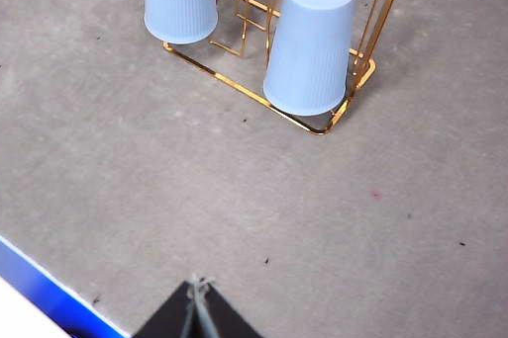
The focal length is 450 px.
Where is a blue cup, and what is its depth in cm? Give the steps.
Position in the image: (305, 78)
Edges: (274, 38), (348, 46)
Span in pixels = √((348 − 274)² + (46 − 38)²) = 74 px
True span ≈ 6.5 cm
Depth = focal length × true span / span in pixels = 450 × 6.5 / 74 = 39.5 cm
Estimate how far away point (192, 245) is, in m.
0.432
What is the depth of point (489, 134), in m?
0.478
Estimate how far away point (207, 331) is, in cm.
10.2
